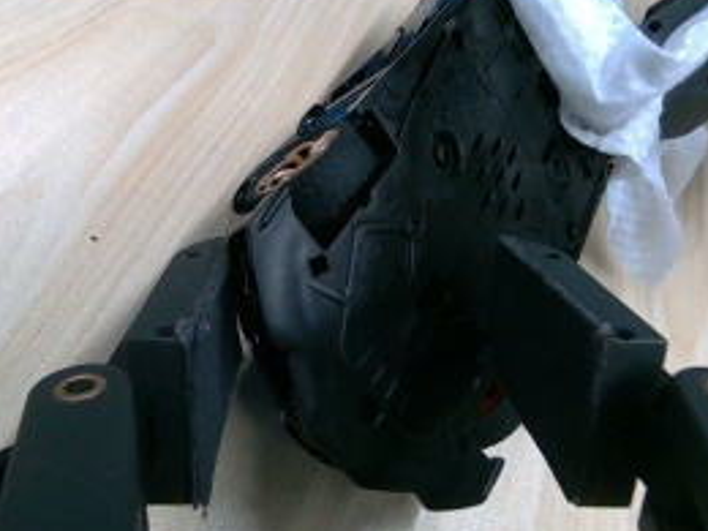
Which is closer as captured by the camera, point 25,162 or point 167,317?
point 167,317

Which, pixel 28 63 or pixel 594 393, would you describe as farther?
pixel 28 63

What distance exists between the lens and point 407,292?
9.1cm

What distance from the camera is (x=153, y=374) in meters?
0.067

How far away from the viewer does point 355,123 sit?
0.090 m

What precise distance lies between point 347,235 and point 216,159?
7.2 centimetres

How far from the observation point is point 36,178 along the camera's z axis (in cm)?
12.5

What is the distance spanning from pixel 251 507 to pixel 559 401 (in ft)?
0.199

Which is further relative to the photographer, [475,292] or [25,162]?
[25,162]

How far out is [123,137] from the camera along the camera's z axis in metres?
0.138

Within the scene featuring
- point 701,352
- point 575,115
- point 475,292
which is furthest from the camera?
point 701,352

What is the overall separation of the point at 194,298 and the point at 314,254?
1.8 centimetres

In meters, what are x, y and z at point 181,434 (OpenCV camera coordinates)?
(-0.020, 0.020, 0.069)

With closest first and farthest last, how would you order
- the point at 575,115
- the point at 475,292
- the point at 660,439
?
the point at 660,439 → the point at 475,292 → the point at 575,115

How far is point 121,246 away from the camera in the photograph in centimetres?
12.4

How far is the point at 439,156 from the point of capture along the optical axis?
0.097 m

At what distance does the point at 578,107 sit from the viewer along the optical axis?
4.77 inches

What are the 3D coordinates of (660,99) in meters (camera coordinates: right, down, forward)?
(0.071, -0.039, 0.140)

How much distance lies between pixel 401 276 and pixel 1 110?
104mm

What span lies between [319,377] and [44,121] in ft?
0.322

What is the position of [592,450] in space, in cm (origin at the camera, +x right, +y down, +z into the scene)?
(2.8, 2.2, 7.3)

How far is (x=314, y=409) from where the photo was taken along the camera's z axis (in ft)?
0.265

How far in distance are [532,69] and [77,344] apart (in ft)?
0.343
